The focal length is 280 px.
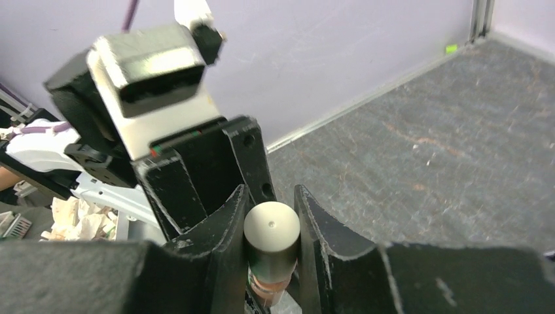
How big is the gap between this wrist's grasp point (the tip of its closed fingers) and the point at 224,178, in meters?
0.05

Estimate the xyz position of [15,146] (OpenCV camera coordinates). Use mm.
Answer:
(-338, -15, 364)

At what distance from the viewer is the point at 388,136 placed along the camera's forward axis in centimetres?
61.2

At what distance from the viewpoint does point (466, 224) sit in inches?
17.59

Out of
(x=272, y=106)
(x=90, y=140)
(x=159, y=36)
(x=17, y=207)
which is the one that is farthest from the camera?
(x=17, y=207)

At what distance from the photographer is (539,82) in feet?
1.80

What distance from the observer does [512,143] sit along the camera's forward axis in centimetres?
49.7

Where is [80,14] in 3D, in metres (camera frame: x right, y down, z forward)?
(-0.349, -0.255, 0.499)

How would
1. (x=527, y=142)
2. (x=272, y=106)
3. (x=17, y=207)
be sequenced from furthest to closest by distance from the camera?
(x=17, y=207) → (x=272, y=106) → (x=527, y=142)

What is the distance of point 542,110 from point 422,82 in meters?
0.23

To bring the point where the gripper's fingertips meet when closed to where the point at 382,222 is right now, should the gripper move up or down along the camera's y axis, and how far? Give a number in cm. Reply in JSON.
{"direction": "down", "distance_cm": 9.9}

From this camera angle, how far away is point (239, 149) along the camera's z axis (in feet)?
0.54

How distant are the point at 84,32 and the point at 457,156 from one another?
72.9 cm

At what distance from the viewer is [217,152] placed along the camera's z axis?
17.2cm

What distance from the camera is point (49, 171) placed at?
40.7 centimetres

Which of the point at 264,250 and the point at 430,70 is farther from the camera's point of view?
the point at 430,70

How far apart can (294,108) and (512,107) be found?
1.516 feet

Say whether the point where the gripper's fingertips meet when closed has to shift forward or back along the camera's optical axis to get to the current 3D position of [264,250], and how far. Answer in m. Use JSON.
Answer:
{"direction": "back", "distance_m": 0.046}

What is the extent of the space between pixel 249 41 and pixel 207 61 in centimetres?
49.8

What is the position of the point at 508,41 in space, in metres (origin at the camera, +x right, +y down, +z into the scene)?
(0.533, -0.267, 0.642)

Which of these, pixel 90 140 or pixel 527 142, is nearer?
pixel 90 140

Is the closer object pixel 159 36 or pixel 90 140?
pixel 159 36

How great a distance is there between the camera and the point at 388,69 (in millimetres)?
751

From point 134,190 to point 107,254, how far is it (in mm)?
471

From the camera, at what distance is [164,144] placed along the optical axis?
0.515ft

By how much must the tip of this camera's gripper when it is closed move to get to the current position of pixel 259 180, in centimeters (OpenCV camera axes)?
(-0.9, -0.3, 2.4)

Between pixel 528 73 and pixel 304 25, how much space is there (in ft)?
1.54
